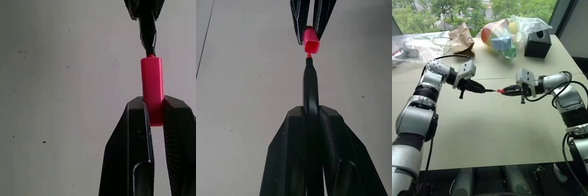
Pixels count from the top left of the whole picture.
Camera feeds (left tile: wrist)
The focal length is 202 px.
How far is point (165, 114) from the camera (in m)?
0.091
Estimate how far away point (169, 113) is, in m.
0.082
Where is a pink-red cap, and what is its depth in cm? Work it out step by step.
Pixel: (152, 85)
Endpoints: (151, 55), (155, 125)
Span in pixels = sqrt((155 - 151)^2 + (125 - 55)^2) = 70 px
True span: about 3.4 cm
Depth = focal length * true span / span in pixels = 202 * 3.4 / 70 = 9.8 cm
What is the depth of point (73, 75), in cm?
20.1
